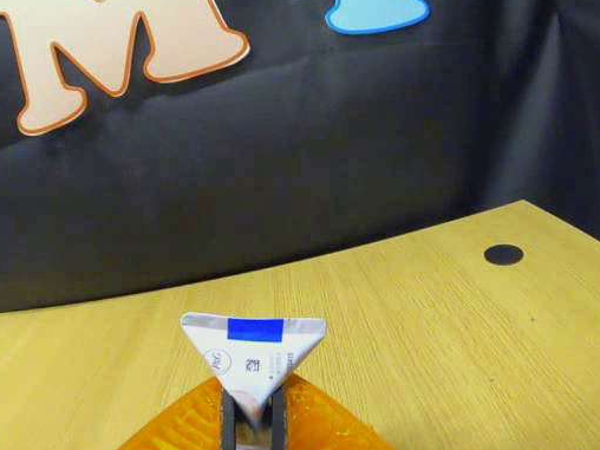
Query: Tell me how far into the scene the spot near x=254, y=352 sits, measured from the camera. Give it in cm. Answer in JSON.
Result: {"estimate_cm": 12.1}
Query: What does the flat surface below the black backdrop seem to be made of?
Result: It seems to be made of light wood or a wood-effect material.
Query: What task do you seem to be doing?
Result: You seem to be holding a white item with a blue patch in your gripper, perhaps to pick it up or move it.
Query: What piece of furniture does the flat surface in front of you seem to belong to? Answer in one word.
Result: Table
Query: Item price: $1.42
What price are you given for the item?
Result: The price given for the item is $1.42.
